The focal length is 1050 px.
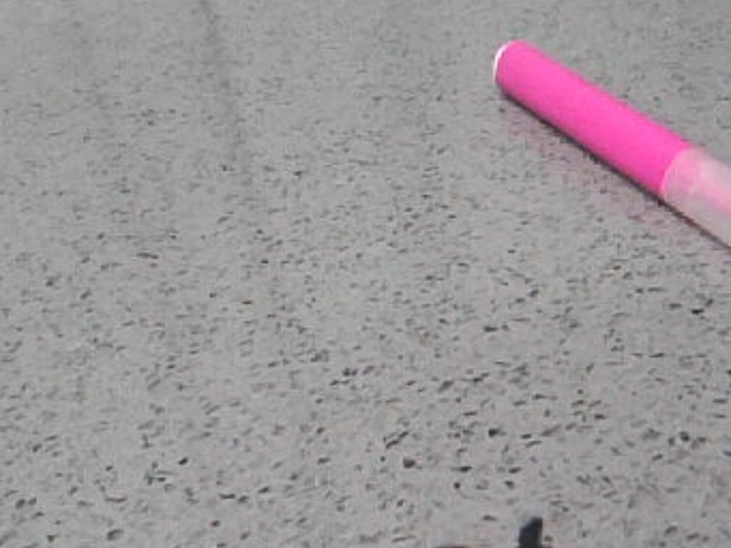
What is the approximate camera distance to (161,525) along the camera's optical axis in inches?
7.82

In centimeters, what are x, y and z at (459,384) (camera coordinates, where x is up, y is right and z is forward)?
(-2.3, 1.9, 21.6)

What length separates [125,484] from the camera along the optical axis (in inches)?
8.29

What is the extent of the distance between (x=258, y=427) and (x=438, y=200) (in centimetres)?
9.5

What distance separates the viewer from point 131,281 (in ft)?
0.915

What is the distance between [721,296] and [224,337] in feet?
0.371

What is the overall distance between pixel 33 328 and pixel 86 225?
0.168 ft

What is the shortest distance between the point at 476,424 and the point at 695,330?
0.171ft

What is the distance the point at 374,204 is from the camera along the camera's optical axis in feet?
0.954

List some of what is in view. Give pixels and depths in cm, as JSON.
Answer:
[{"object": "pink pen", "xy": [642, 144], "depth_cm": 26.4}]

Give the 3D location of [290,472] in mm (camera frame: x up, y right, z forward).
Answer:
(-38, -14, 204)

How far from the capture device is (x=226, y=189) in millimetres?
315

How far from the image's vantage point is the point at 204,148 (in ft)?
1.118

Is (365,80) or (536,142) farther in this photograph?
(365,80)

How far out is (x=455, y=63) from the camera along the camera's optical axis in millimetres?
367

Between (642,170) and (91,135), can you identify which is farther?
(91,135)

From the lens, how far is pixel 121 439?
0.223 meters

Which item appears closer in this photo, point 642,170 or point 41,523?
point 41,523
